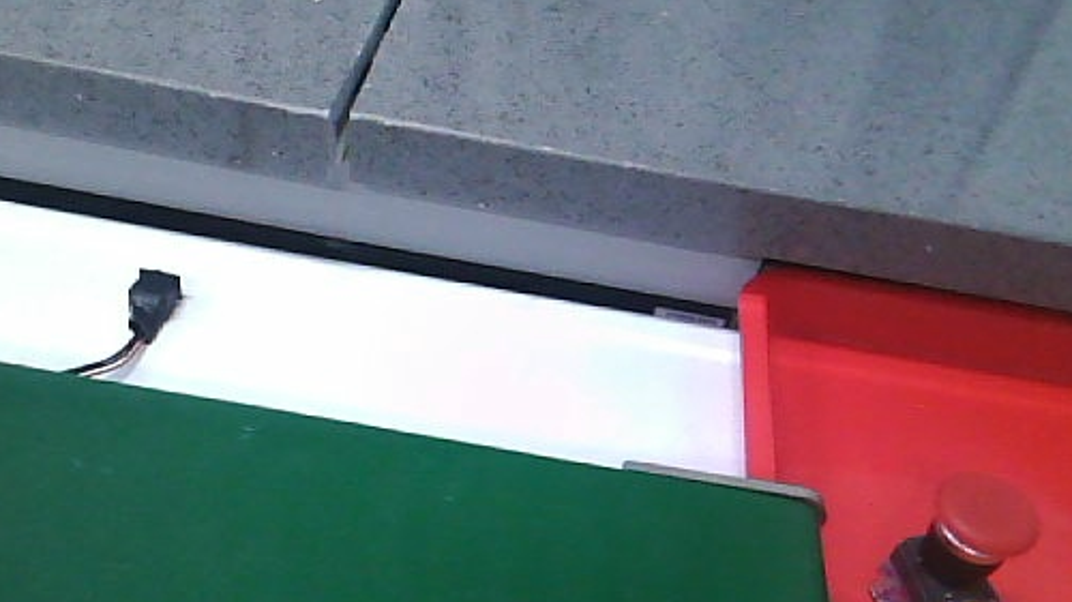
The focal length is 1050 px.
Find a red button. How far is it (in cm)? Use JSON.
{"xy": [989, 517], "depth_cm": 39.7}
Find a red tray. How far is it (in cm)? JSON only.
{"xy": [884, 388], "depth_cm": 55.4}
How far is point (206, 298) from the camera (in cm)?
54.4
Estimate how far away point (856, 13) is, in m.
0.64
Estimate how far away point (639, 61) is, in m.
0.57
